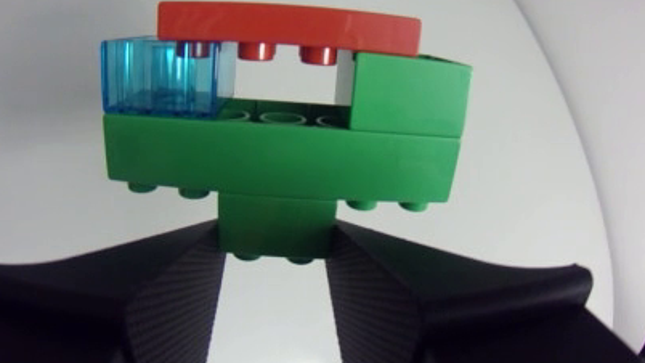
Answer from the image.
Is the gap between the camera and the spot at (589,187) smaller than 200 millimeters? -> no
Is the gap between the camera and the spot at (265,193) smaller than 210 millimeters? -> yes
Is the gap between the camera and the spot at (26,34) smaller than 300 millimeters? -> yes
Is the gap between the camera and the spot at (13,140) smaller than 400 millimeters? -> yes
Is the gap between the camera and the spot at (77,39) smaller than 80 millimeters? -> no
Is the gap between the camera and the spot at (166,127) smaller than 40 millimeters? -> no
